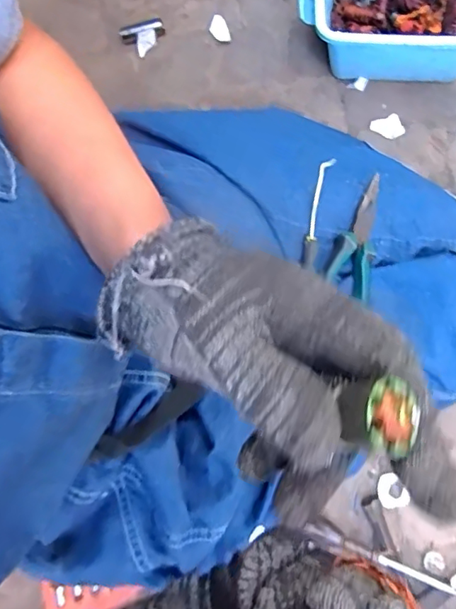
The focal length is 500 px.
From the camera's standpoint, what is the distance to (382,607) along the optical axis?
0.19 metres

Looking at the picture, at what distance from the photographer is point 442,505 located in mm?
207

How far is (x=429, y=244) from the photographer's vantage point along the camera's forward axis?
520 mm

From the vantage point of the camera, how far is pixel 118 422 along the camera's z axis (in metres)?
0.41

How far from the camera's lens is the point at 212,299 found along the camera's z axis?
0.21 metres

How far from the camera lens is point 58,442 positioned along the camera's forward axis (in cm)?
32.1

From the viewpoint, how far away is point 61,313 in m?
0.30

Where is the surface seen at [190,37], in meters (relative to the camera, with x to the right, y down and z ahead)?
(-0.075, -0.484, 0.838)

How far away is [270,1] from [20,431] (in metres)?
0.82

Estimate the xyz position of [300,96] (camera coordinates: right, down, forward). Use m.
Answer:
(0.121, -0.357, 0.796)

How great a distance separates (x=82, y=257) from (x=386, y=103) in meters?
0.65

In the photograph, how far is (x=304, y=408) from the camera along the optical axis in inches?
7.76

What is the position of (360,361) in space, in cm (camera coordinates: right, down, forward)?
(5.3, 1.9, 20.5)

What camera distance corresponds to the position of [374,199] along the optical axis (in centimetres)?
50.9

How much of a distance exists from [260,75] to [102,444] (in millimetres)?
647

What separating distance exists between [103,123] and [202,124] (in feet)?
1.28
